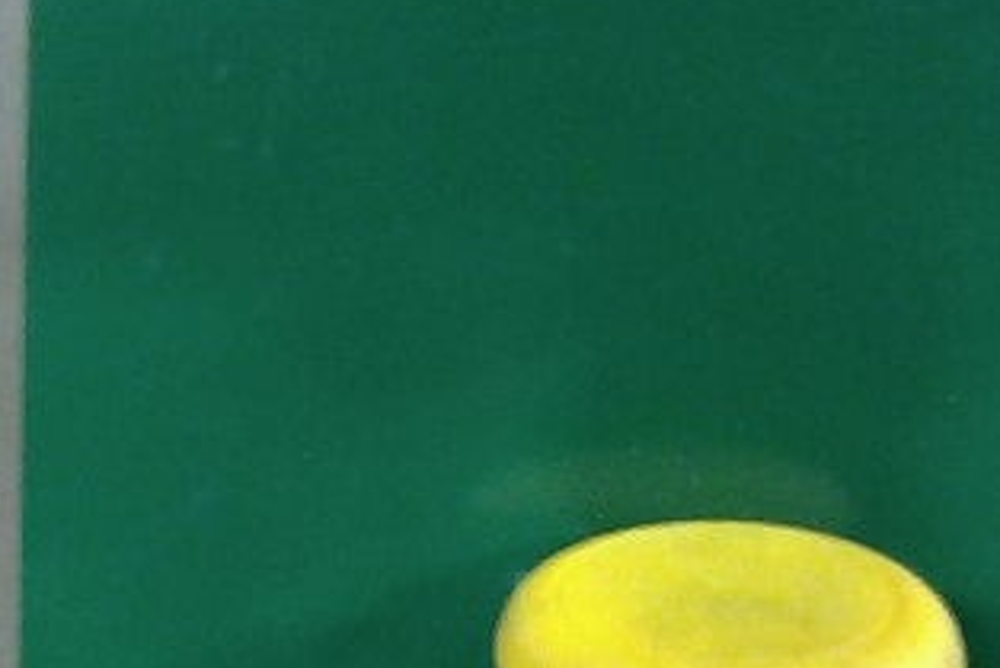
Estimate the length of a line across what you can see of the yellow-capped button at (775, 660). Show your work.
Physical span ≈ 3.9 cm
Endpoints: (496, 660), (963, 660)
Apparent span = 963 - 496 = 467 px
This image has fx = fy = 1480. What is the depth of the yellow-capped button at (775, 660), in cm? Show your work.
Distance = focal length * physical span / apparent span = 1480 * 3.9 / 467 = 12.4 cm
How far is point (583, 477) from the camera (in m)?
0.136
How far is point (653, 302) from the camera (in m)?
0.134
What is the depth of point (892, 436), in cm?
13.6
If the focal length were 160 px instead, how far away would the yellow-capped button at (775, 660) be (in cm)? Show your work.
Distance = focal length * physical span / apparent span = 160 * 3.9 / 467 = 1.3 cm
